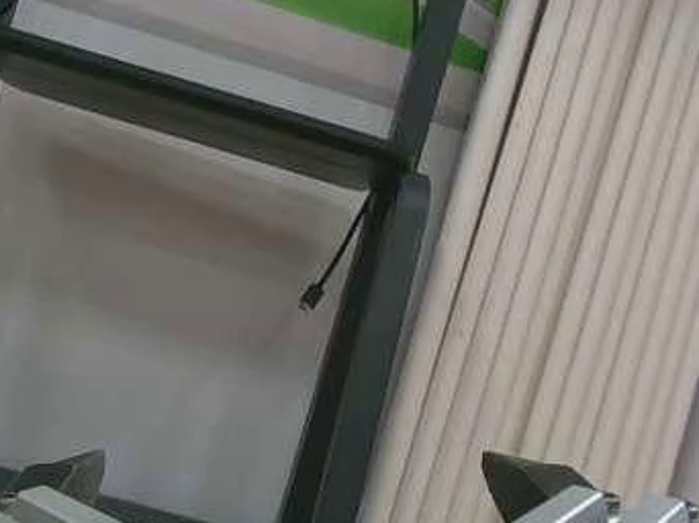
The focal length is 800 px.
Pixel 244,428 sits 1.078 m from the camera.
Depth-wise, of pixel 362,356 and pixel 281,395, the nearer is pixel 362,356.
Looking through the camera, pixel 548,391 is about 1.004 m away.
